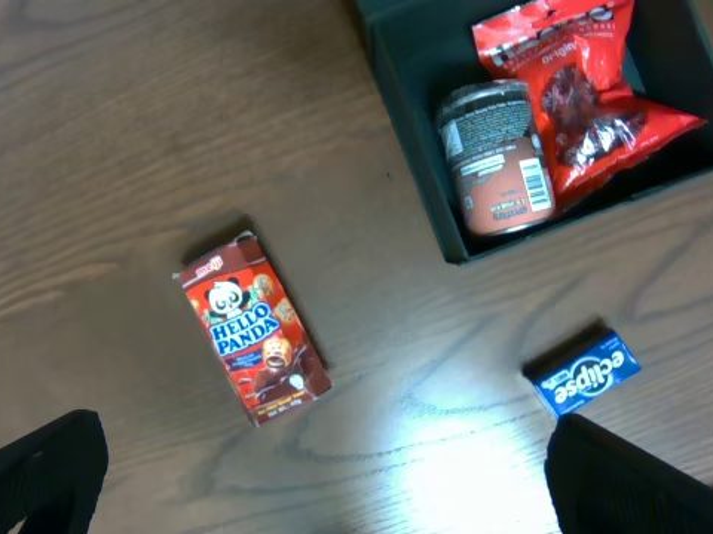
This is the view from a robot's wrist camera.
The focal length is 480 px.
(1) Where, right or left, would the red snack bag at pixel column 550, row 43 be in a top-bottom flipped copy of the picture?
Solution: right
(2) If you push the blue Eclipse gum pack sideways from its right side, as seen from the camera, does it move away from the gripper or toward the gripper?
Solution: toward the gripper
